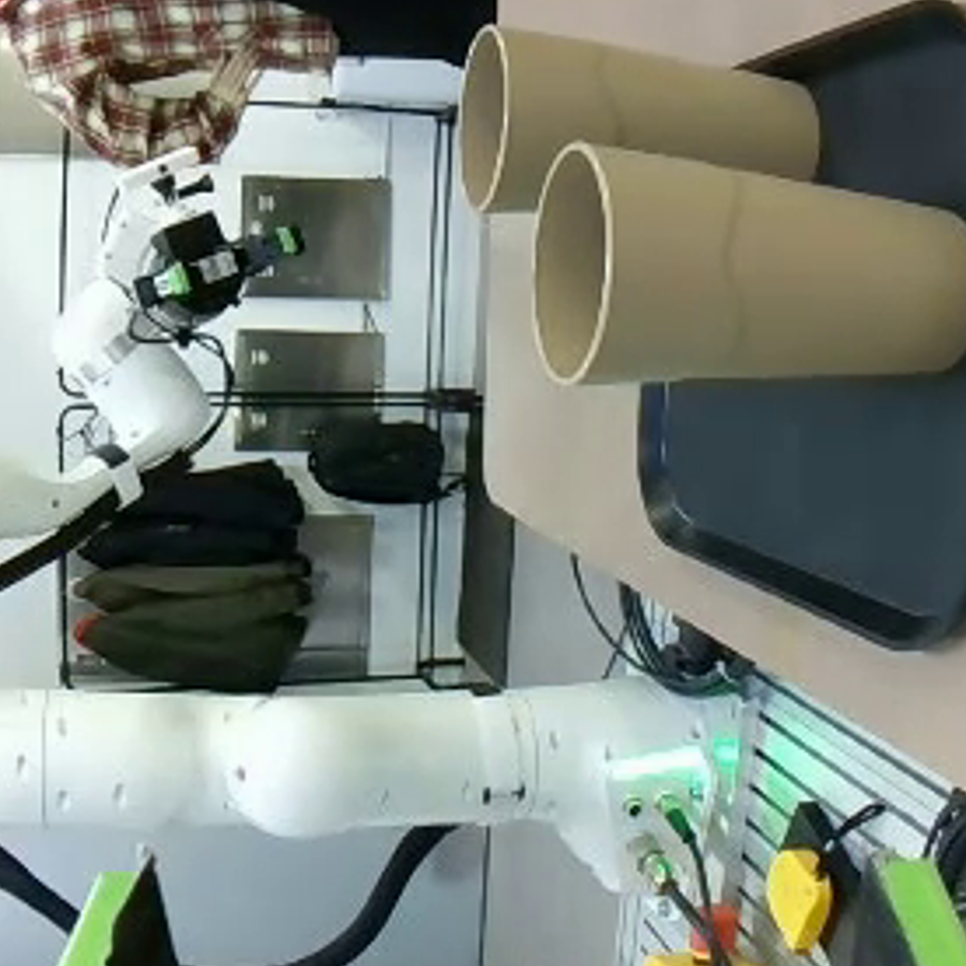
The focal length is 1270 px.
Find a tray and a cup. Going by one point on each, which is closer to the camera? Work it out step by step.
Tray: at (838, 491), depth ≈ 56.4 cm
Cup: at (680, 271), depth ≈ 40.7 cm
Depths: 40.7 < 56.4
Closer to the camera: cup
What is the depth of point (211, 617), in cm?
391.0
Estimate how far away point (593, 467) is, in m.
0.894
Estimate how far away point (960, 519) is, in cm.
47.3
